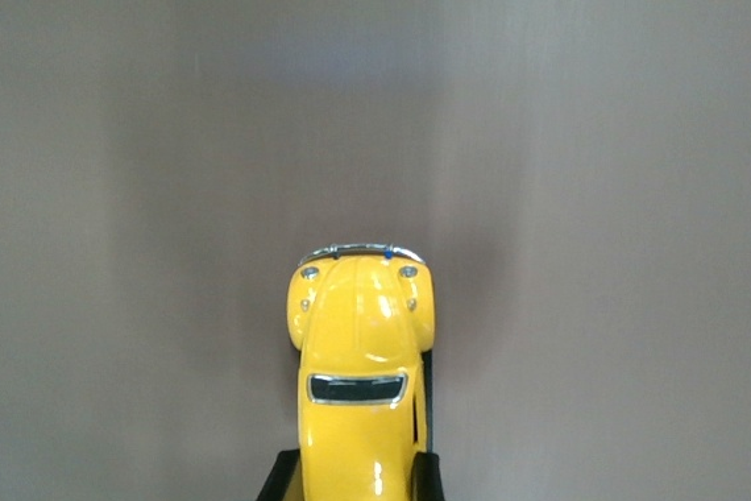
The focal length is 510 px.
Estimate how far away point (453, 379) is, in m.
0.175
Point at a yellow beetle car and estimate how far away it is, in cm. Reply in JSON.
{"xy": [360, 414], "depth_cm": 14.4}
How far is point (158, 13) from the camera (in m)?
0.159
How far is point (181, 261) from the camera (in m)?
0.171
